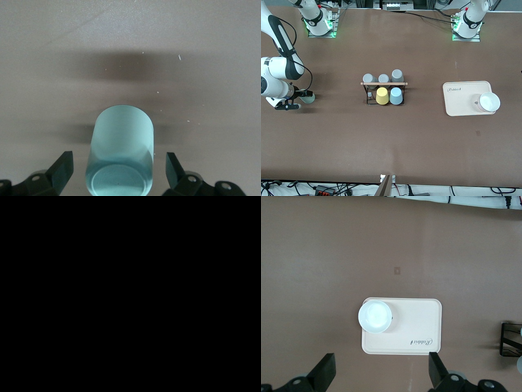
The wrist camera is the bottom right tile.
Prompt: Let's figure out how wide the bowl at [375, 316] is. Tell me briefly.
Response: Maybe 0.120 m.

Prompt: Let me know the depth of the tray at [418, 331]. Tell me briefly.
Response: 0.618 m, roughly.

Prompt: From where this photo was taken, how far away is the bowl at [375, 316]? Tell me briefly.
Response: The depth is 0.599 m.

